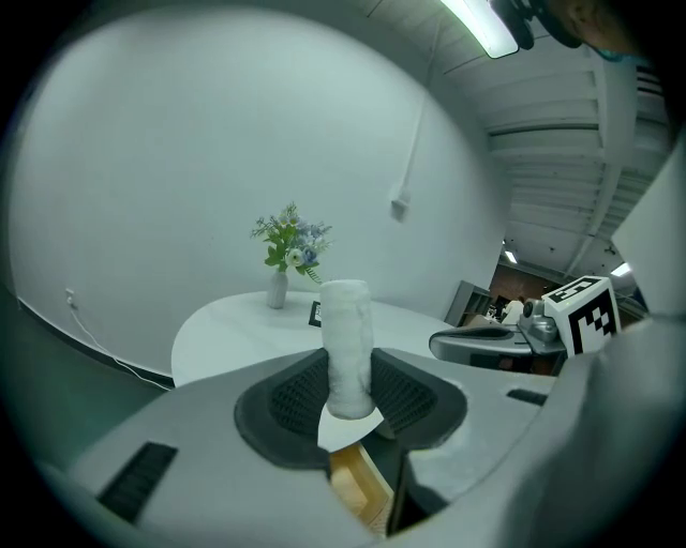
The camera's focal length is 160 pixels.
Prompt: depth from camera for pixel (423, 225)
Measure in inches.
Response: Maybe 35.5 in.

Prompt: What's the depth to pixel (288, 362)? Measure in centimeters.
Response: 8.4 cm.

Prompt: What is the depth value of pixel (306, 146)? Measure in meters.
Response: Roughly 0.541 m.

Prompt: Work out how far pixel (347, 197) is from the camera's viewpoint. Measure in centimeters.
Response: The depth is 67.4 cm.

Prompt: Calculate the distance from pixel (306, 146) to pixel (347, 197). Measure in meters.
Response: 0.278 m

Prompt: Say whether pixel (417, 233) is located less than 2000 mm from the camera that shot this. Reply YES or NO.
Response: YES

